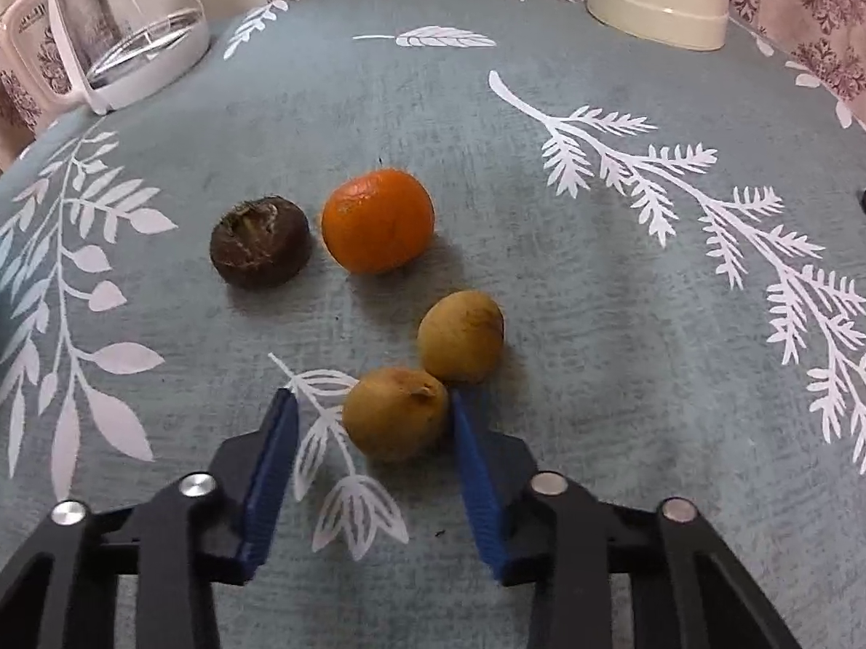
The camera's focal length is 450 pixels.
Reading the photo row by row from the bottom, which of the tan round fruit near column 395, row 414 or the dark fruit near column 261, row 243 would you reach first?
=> The tan round fruit
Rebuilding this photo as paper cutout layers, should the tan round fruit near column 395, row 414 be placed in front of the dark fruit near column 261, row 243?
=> Yes
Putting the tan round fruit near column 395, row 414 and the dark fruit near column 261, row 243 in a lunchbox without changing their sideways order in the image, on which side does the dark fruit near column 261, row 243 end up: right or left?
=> Left
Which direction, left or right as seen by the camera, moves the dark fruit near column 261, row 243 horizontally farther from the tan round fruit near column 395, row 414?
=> Left
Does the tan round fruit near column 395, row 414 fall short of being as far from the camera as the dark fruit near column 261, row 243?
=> Yes
